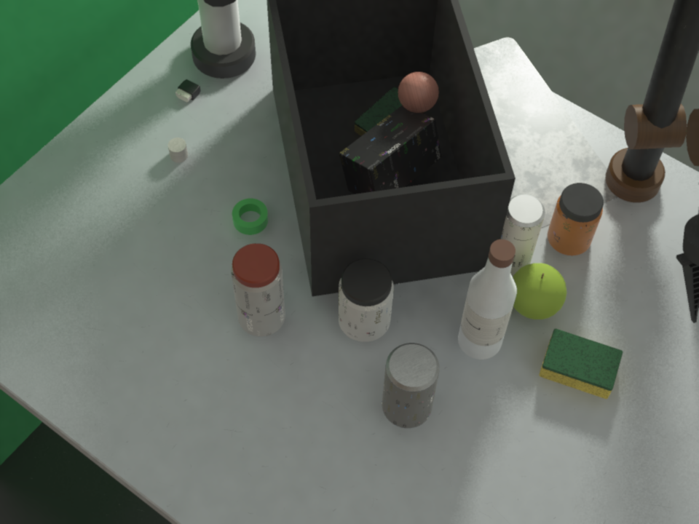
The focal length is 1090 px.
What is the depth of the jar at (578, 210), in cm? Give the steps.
Real size ≈ 10.8 cm
Opposite edges: (564, 254), (587, 184)
Apparent size = √((587 − 564)² + (254 − 184)²) = 74 px
Distance = focal length × real size ÷ apparent size = 1090 × 10.8 ÷ 74 = 159.1 cm
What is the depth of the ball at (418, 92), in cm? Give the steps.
Real size ≈ 5.5 cm
Opposite edges: (418, 72), (418, 112)
Apparent size = 112 − 72 = 40 px
Distance = focal length × real size ÷ apparent size = 1090 × 5.5 ÷ 40 = 149.9 cm
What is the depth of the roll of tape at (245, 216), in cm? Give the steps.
Real size ≈ 5.0 cm
Opposite edges: (232, 216), (267, 216)
Apparent size = 267 − 232 = 35 px
Distance = focal length × real size ÷ apparent size = 1090 × 5.0 ÷ 35 = 155.7 cm
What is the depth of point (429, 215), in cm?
139.1
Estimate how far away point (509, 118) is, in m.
1.69
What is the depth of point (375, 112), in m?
1.65
